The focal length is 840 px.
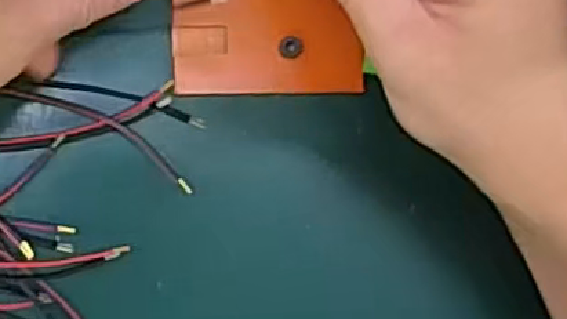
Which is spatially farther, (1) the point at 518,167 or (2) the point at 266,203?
(2) the point at 266,203

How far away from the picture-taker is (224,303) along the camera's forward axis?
336 millimetres

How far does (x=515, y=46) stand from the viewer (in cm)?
26.1

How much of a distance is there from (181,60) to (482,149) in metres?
0.12

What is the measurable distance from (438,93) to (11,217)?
16.4 cm

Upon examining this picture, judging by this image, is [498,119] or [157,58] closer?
[498,119]

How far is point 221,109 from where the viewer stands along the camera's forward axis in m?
0.34

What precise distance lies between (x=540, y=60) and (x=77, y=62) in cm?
16.7

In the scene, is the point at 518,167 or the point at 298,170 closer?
the point at 518,167

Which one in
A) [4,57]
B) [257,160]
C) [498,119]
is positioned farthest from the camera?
[257,160]

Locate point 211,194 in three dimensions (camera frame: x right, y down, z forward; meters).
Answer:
(-0.029, 0.014, 0.337)

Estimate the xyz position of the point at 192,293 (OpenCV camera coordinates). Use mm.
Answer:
(-37, 54, 334)

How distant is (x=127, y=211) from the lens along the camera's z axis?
0.33m

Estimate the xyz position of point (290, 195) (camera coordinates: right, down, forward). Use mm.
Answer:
(2, 15, 342)

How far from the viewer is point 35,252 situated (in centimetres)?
31.4

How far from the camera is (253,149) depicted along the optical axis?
33.9cm

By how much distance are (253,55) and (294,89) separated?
0.070 feet

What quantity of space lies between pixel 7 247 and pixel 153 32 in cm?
10.2

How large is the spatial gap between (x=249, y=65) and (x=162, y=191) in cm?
6.1

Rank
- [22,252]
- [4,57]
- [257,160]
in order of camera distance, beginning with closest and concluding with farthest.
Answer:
1. [4,57]
2. [22,252]
3. [257,160]

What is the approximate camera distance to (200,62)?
1.079 feet

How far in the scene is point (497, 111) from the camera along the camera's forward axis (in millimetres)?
273

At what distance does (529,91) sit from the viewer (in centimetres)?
26.9
